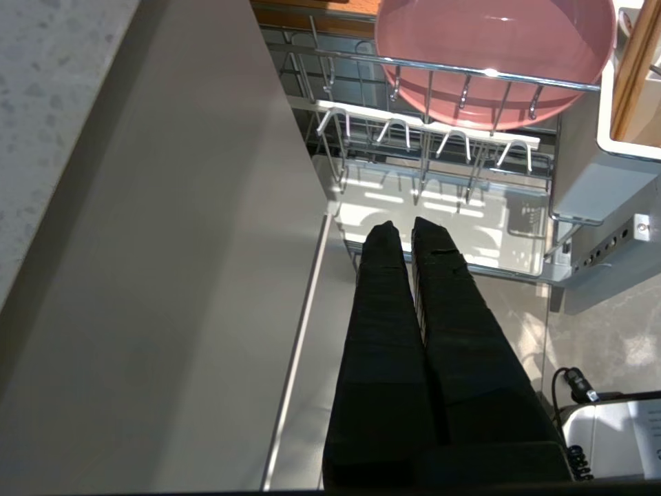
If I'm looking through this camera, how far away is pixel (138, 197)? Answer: 192 mm
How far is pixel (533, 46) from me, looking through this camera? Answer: 394 mm
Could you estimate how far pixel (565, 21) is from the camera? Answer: 363 mm
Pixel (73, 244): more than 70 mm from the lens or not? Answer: yep
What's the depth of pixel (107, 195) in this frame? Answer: 175 mm
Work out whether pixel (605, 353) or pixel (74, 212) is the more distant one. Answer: pixel (605, 353)
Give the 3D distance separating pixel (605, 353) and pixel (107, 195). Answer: 792 mm
